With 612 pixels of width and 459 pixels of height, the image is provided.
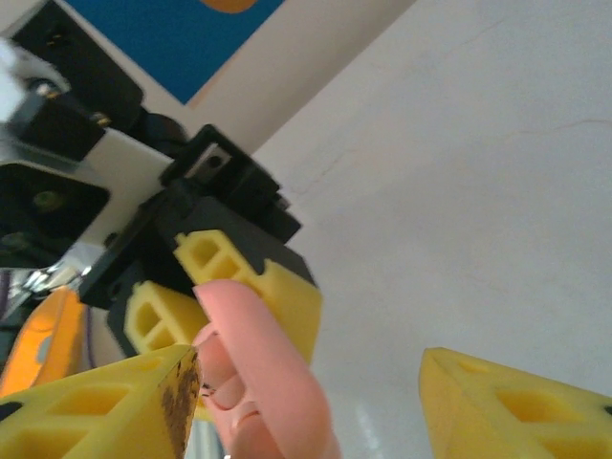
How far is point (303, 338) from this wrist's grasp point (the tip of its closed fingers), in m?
0.03

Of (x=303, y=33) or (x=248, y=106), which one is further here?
(x=248, y=106)

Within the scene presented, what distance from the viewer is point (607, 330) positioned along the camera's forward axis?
0.23m

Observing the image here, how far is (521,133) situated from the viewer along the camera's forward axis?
0.35 meters

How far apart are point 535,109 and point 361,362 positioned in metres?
0.29

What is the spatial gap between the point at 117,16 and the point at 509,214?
1.968 ft

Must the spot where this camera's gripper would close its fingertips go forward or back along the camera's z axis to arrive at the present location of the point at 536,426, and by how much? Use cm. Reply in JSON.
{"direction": "back", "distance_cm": 3.6}

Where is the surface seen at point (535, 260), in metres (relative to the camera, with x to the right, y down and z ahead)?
(0.176, 0.024, 0.283)

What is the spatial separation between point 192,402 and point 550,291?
0.880ft

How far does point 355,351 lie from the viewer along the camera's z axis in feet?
1.11

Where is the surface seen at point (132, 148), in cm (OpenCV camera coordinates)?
(-6.7, -3.2, 14.7)

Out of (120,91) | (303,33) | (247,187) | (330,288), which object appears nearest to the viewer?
(247,187)

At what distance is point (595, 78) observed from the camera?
1.088 ft

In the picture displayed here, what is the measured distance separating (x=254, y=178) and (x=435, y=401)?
0.12 metres

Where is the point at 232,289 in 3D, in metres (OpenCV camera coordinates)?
(-0.020, 0.017, 0.105)

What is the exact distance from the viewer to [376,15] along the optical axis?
0.67 m

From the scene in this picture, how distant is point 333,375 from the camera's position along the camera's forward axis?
0.34 meters

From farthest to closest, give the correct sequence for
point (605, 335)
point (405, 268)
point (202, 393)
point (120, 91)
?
point (405, 268) → point (605, 335) → point (120, 91) → point (202, 393)

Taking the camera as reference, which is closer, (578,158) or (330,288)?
(578,158)

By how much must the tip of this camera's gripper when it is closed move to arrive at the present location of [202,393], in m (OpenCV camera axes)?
(-0.032, 0.015, 0.017)

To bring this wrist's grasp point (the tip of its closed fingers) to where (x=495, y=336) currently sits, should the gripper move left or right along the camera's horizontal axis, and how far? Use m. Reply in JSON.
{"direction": "right", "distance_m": 0.139}

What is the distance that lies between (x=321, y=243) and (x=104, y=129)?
332 mm

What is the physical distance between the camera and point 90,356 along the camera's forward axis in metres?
0.66

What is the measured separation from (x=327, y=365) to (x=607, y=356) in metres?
0.21

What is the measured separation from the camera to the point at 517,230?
0.997ft

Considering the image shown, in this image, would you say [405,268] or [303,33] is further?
[303,33]

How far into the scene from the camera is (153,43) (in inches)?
23.31
